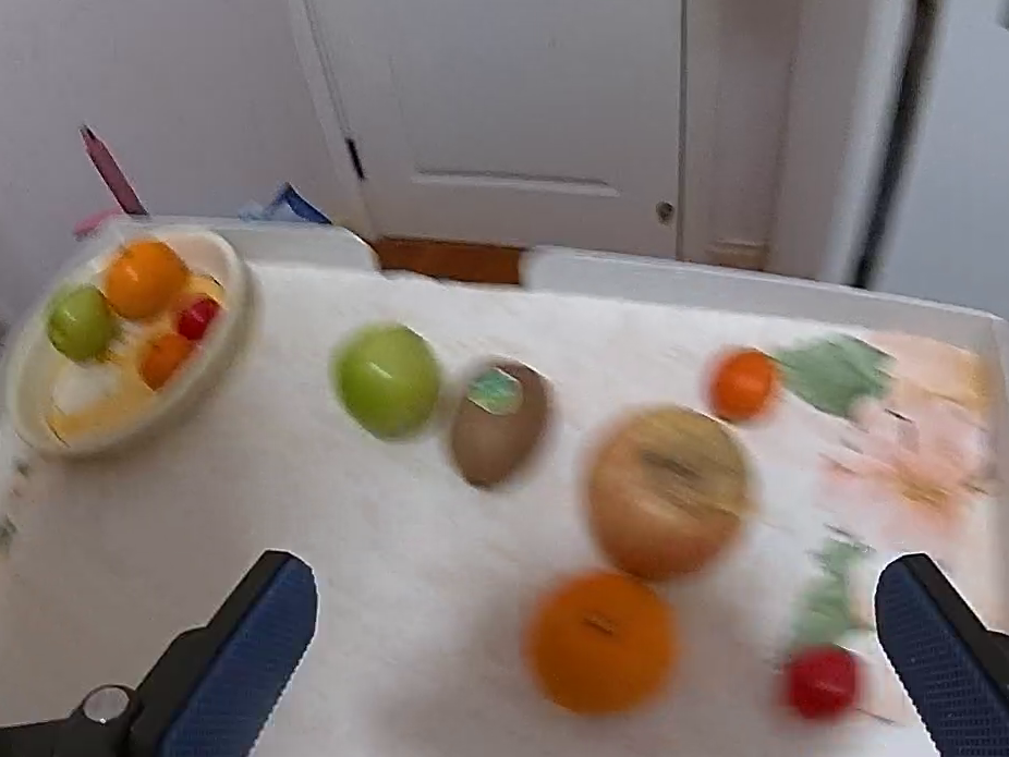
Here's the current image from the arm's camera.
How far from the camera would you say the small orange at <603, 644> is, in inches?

9 inches

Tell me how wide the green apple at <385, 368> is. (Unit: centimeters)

6 centimeters

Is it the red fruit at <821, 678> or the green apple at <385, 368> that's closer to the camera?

the red fruit

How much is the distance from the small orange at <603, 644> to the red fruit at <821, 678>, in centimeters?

8 centimeters

